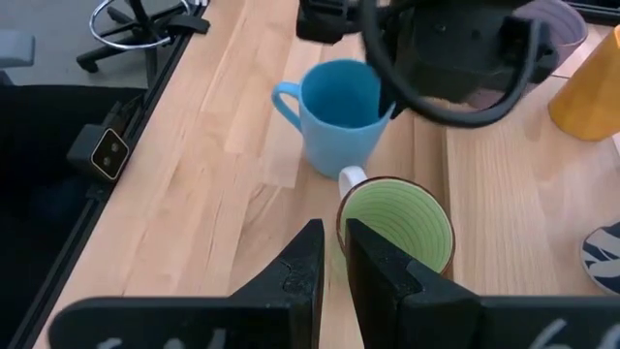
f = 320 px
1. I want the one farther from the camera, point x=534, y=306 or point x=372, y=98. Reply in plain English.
Point x=372, y=98.
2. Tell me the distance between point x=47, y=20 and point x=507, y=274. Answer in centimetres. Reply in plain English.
~229.1 cm
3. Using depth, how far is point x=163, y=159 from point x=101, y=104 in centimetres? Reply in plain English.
42.3 cm or so.
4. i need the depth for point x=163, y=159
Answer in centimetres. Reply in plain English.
It's 36.5 cm away.
